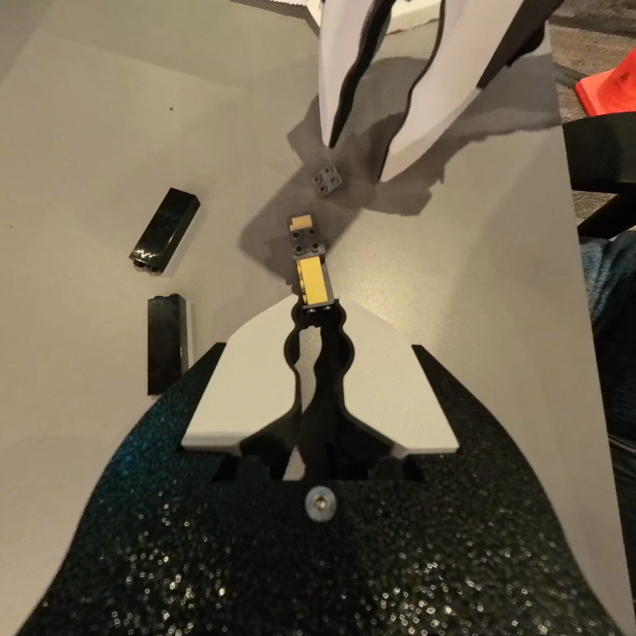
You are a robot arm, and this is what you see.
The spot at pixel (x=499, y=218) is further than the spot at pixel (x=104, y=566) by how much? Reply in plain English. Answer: 12.4 cm.
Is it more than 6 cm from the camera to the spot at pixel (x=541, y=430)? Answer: Yep
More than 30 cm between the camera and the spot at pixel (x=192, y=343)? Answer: Nope
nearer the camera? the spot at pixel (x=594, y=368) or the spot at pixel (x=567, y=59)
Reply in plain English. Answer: Pretty sure it's the spot at pixel (x=594, y=368).
